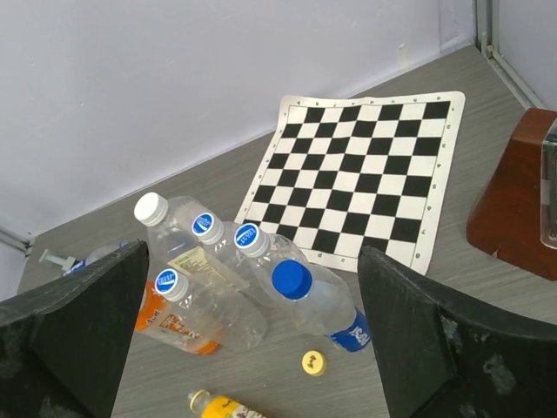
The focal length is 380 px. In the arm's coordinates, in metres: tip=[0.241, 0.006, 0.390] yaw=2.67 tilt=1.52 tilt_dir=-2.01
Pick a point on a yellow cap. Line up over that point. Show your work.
Yellow cap: pixel (313, 360)
Where the gripper would land: (412, 400)
Gap right in the picture ≈ -0.110 m
Gap up in the picture ≈ 0.054 m
Picture right, in the arm's axes = (cos(yaw), sin(yaw)) = (cos(2.67), sin(2.67)) = (-0.891, 0.454)
Picture up, in the arm's axes = (-sin(yaw), cos(yaw)) = (-0.454, -0.891)
Move = gap right × picture right + gap up × picture up = -0.110 × (-0.891, 0.454) + 0.054 × (-0.454, -0.891) = (0.073, -0.098) m
New position = tip + move = (0.241, 0.006) + (0.073, -0.098) = (0.314, -0.092) m
Length of the move = √(0.073² + (-0.098)²) = 0.122 m
Lined up already (within 0.02 m)? 0.122 ≥ 0.02, so no
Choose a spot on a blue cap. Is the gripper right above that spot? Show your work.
Blue cap: pixel (290, 276)
Where the gripper would land: (412, 400)
Gap right in the picture ≈ -0.045 m
Gap up in the picture ≈ 0.064 m
Picture right, in the arm's axes = (cos(yaw), sin(yaw)) = (cos(2.67), sin(2.67)) = (-0.891, 0.454)
Picture up, in the arm's axes = (-sin(yaw), cos(yaw)) = (-0.454, -0.891)
Move = gap right × picture right + gap up × picture up = -0.045 × (-0.891, 0.454) + 0.064 × (-0.454, -0.891) = (0.011, -0.077) m
New position = tip + move = (0.241, 0.006) + (0.011, -0.077) = (0.252, -0.071) m
Length of the move = √(0.011² + (-0.077)²) = 0.078 m
Lined up (within 0.02 m)? 0.078 ≥ 0.02, so no
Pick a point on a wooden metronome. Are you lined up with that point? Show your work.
Wooden metronome: pixel (528, 226)
Where the gripper would land: (412, 400)
Gap right in the picture ≈ 0.159 m
Gap up in the picture ≈ 0.137 m
Picture right, in the arm's axes = (cos(yaw), sin(yaw)) = (cos(2.67), sin(2.67)) = (-0.891, 0.454)
Picture up, in the arm's axes = (-sin(yaw), cos(yaw)) = (-0.454, -0.891)
Move = gap right × picture right + gap up × picture up = 0.159 × (-0.891, 0.454) + 0.137 × (-0.454, -0.891) = (-0.204, -0.050) m
New position = tip + move = (0.241, 0.006) + (-0.204, -0.050) = (0.037, -0.044) m
Length of the move = √((-0.204)² + (-0.050)²) = 0.210 m
Lined up (within 0.02 m)? 0.210 ≥ 0.02, so no
